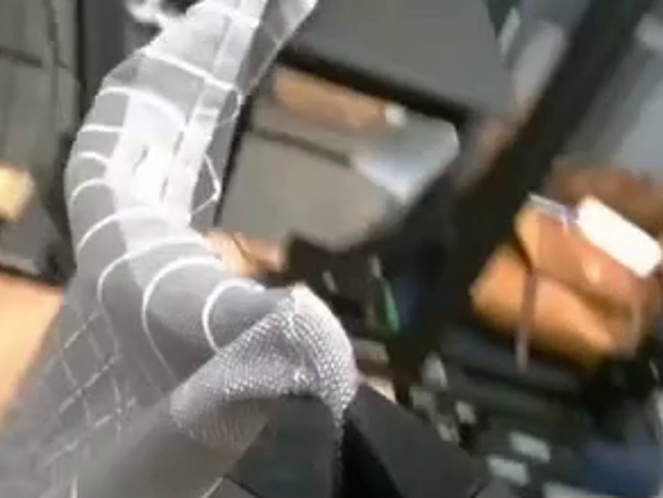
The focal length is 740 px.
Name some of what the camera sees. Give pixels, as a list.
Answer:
- towel [173, 333]

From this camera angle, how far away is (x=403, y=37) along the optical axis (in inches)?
44.40

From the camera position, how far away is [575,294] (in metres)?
1.283

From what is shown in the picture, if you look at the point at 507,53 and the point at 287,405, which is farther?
the point at 507,53

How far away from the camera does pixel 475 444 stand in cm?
84.7

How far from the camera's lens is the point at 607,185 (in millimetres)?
1373

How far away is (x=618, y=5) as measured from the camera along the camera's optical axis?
597 mm

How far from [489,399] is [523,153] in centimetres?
30.2

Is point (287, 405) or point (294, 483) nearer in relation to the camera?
point (294, 483)

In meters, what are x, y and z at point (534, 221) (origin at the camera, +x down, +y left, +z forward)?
(-0.044, -0.342, 1.313)

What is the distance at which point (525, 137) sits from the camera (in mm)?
659

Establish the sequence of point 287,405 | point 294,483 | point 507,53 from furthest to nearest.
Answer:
point 507,53 > point 287,405 > point 294,483

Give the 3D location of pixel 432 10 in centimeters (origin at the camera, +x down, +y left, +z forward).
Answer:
(-39.7, -16.3, 128.1)

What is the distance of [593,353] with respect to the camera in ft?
4.009

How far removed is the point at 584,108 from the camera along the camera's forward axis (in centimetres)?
63.6

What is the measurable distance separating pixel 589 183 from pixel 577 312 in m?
0.260

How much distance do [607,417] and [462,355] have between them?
0.565 ft

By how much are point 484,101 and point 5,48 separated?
215.9 centimetres
